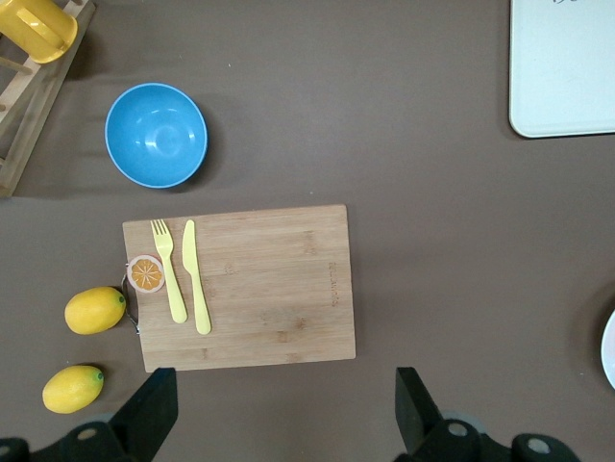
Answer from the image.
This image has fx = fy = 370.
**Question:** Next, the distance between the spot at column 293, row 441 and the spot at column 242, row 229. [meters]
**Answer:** Approximately 0.357 m

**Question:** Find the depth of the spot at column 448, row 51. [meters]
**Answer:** Approximately 0.519 m

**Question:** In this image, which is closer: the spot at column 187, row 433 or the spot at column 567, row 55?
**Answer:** The spot at column 567, row 55

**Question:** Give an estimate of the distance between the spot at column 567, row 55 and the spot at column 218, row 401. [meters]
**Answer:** Approximately 0.731 m

